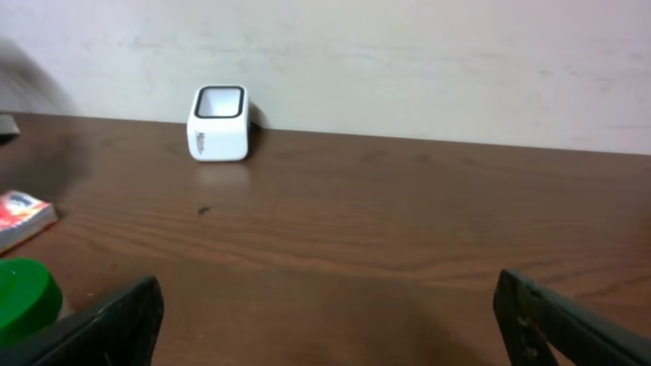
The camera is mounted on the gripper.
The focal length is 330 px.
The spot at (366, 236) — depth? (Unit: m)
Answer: 0.364 metres
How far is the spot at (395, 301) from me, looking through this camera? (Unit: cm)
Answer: 29.1 centimetres
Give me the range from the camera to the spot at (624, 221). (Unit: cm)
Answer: 39.9 centimetres
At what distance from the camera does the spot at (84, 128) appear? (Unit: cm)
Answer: 60.3 centimetres
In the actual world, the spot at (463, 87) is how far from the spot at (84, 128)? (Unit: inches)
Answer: 26.6 inches
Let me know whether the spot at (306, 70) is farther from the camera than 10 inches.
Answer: Yes
